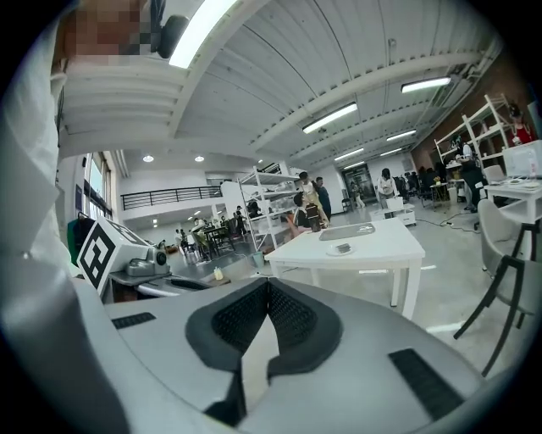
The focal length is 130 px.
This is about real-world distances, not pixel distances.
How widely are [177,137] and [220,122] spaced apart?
88.1cm

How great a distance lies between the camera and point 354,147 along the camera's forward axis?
4678 mm

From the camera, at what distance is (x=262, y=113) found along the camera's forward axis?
2210 mm

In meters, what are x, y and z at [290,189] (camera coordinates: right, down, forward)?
(0.567, -0.682, 3.528)

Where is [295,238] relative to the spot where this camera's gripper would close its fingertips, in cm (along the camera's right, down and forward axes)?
(22.9, 16.4, 99.4)

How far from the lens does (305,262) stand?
0.638 m

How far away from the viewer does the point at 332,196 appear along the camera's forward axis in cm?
512.7

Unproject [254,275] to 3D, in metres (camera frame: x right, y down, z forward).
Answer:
(-0.298, 1.132, 2.230)

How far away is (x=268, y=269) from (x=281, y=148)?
3.629 m

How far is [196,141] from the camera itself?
7.480 ft

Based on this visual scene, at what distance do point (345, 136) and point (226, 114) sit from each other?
11.731 ft

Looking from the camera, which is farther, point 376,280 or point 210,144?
point 210,144

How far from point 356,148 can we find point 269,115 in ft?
14.788

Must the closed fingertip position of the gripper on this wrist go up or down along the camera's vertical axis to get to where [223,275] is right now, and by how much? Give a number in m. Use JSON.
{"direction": "down", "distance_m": 1.089}

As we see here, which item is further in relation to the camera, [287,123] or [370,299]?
[287,123]

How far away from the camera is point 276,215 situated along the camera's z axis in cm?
275.8

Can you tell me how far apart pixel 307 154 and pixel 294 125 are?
182.9 centimetres

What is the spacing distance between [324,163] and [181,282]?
19.431 feet

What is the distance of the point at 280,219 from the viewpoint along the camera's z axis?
2.904 metres

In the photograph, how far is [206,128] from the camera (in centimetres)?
213.6

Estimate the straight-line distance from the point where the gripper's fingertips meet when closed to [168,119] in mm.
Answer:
2671

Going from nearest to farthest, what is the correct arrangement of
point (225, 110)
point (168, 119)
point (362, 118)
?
point (168, 119), point (225, 110), point (362, 118)

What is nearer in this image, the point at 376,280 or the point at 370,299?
the point at 370,299

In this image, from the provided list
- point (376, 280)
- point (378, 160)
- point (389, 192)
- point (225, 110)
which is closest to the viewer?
point (376, 280)

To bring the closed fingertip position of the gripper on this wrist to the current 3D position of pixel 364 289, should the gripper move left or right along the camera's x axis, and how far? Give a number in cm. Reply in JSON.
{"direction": "right", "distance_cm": 101.6}

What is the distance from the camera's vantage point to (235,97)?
1671 millimetres

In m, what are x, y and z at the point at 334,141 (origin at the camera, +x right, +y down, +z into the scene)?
(2.087, -2.392, 3.645)
